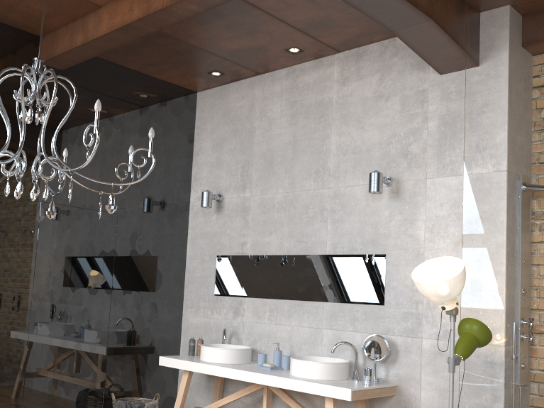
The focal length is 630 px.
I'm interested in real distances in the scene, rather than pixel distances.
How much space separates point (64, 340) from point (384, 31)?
357cm

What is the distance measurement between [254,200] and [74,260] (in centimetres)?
166

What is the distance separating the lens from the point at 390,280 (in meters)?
4.62

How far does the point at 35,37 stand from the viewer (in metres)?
5.17

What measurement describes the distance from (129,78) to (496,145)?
139 inches

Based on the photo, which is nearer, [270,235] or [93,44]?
[93,44]

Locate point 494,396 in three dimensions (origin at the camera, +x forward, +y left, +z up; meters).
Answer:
(3.37, -1.19, -1.03)

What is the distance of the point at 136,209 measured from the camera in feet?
19.0

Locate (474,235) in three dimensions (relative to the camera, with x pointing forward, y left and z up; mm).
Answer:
(3583, -1138, -181)

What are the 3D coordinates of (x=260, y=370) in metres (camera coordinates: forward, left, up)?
(4.76, 0.09, -1.27)

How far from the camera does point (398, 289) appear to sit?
4.57m

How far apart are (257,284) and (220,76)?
200cm

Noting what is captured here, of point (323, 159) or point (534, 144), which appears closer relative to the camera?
point (534, 144)

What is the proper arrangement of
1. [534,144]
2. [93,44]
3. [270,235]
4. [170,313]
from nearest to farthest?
[534,144], [93,44], [270,235], [170,313]

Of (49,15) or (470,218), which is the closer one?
(470,218)

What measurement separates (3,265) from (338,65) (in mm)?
3126

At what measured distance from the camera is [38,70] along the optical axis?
3.85m

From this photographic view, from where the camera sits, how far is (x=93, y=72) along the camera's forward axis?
18.2 feet

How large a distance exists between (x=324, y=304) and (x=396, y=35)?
82.7 inches

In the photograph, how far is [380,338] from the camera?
4490 millimetres

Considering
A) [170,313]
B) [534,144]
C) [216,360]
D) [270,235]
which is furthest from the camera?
[170,313]

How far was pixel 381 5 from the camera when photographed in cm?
377

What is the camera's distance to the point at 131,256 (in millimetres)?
5727
